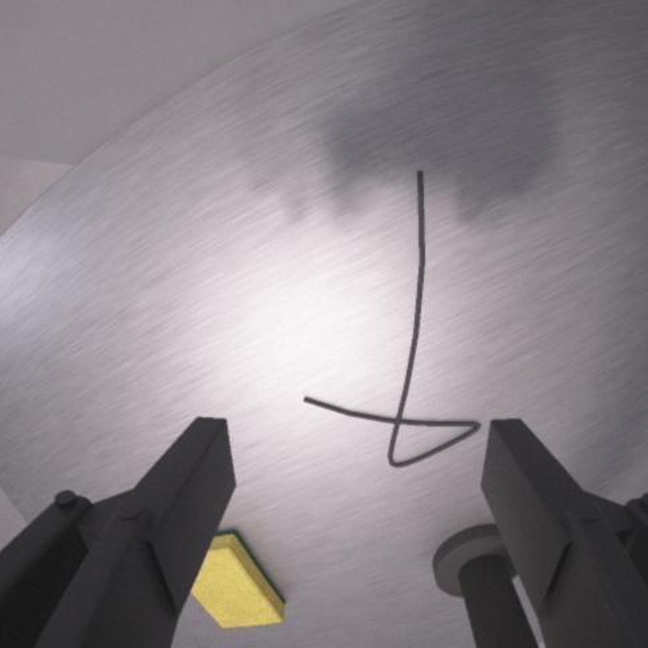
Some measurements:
Alignment to the sponge at pixel (236, 585), two components please: lateral and vertical. [millimetres] Return JSON. Count right and down as positive.

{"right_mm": -115, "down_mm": 250}

Do you know how far the fingertips are from point (637, 416)? [millimetres] Return JSON.

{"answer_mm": 338}

If the end effector travels 100 millimetres straight along where it's pointed, does it stop short of the sponge at pixel (236, 585)? Return JSON.

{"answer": true}

The gripper must shift which way to line up with point (186, 404), left or right? Return JSON.

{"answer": "left"}

remaining end effector advance to point (590, 108)? [millimetres] Return JSON.

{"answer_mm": 192}

